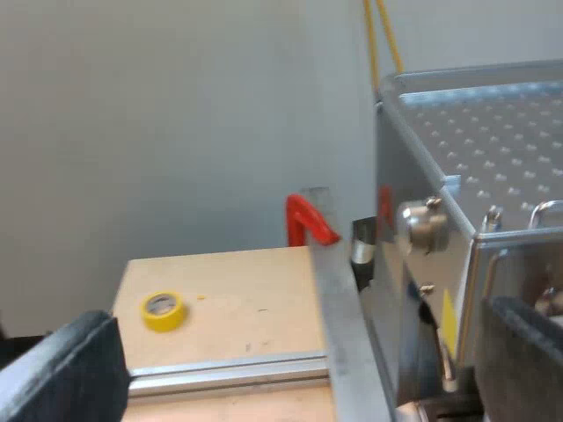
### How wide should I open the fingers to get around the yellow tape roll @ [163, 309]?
5.5 cm.

